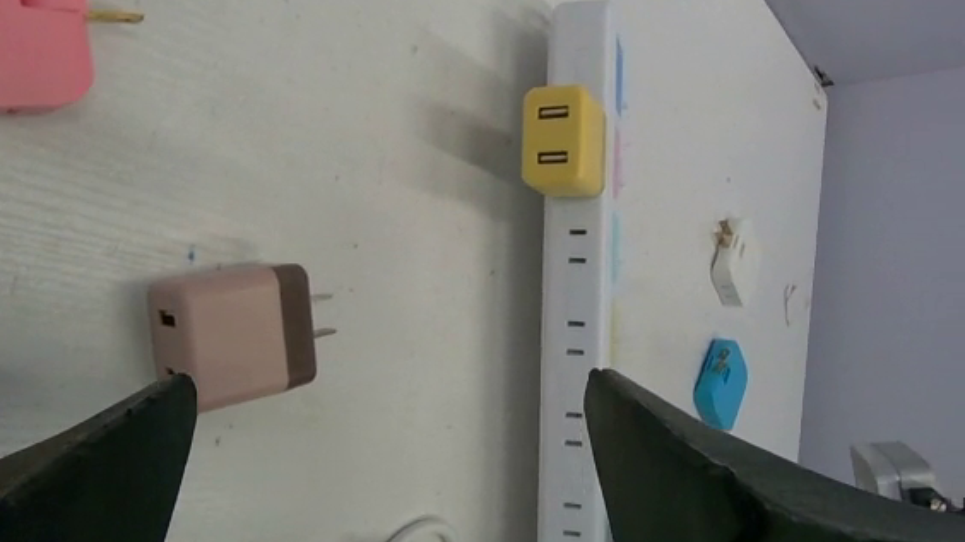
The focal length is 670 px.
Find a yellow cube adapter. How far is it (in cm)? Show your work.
Position in the image: (563, 118)
Opposite edges: (563, 86), (563, 195)
Size in the image = 195 − 86 = 109 px
Actual size ≈ 4.3 cm
Depth = focal length × actual size / size in the image = 670 × 4.3 / 109 = 26.4 cm
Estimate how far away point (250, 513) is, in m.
0.234
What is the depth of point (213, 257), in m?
0.222
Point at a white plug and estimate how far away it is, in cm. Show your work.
Position in the image: (734, 269)
Opposite edges: (735, 219), (735, 305)
Size in the image = 305 − 219 = 86 px
Actual size ≈ 7.0 cm
Depth = focal length × actual size / size in the image = 670 × 7.0 / 86 = 54.5 cm
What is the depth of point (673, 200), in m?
0.479
